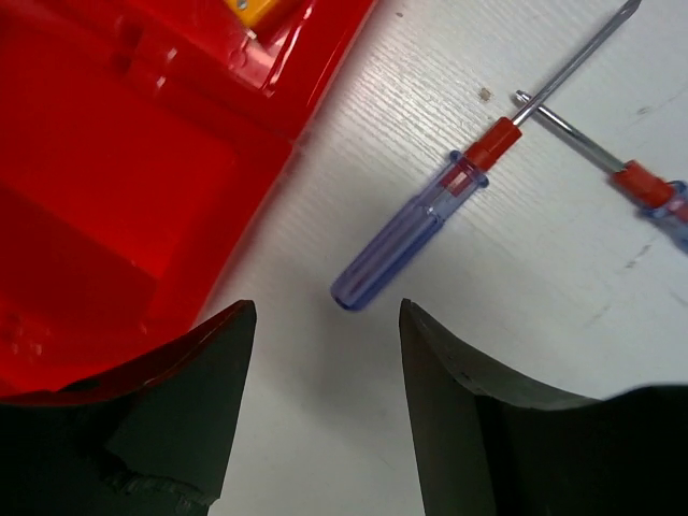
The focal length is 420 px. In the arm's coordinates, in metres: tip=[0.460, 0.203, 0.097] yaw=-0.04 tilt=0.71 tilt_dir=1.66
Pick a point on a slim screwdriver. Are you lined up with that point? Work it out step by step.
Slim screwdriver: pixel (424, 215)
Spot straight below the gripper: (348, 271)
Offset right in the picture ≈ 0.037 m
Offset up in the picture ≈ 0.030 m
Picture right, in the arm's axes = (cos(yaw), sin(yaw)) = (cos(-0.04), sin(-0.04)) = (0.999, -0.040)
Picture up, in the arm's axes = (-sin(yaw), cos(yaw)) = (0.040, 0.999)
Move = offset right × picture right + offset up × picture up = 0.037 × (0.999, -0.040) + 0.030 × (0.040, 0.999) = (0.038, 0.028) m
Goal = tip + move = (0.460, 0.203) + (0.038, 0.028) = (0.498, 0.231) m
Length of the move = √(0.038² + 0.028²) = 0.047 m
Lined up (within 0.02 m)? 0.047 ≥ 0.02, so no
